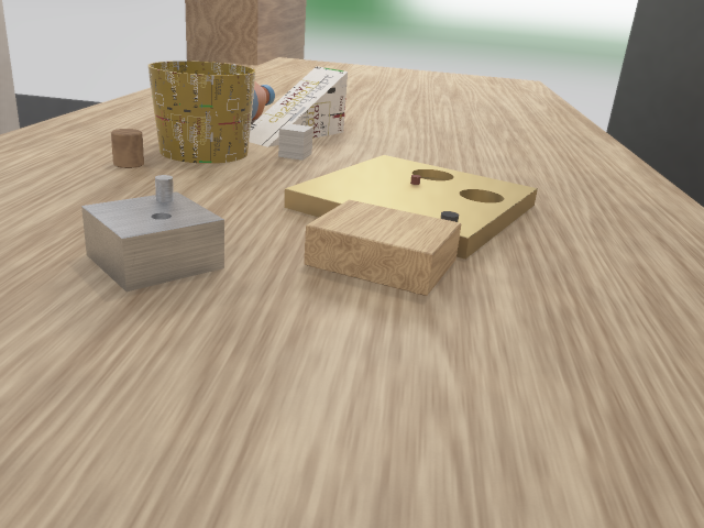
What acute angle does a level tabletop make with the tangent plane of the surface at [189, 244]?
approx. 90°
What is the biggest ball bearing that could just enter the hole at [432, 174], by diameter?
approx. 4cm
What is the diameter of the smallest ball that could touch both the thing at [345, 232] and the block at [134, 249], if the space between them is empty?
approx. 6cm
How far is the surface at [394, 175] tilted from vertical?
approx. 90°
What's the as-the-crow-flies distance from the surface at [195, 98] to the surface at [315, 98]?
approx. 21cm
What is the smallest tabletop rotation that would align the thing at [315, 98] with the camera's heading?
approx. 35°
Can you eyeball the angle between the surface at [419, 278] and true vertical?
approx. 0°
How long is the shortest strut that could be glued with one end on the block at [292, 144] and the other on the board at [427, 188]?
approx. 9cm
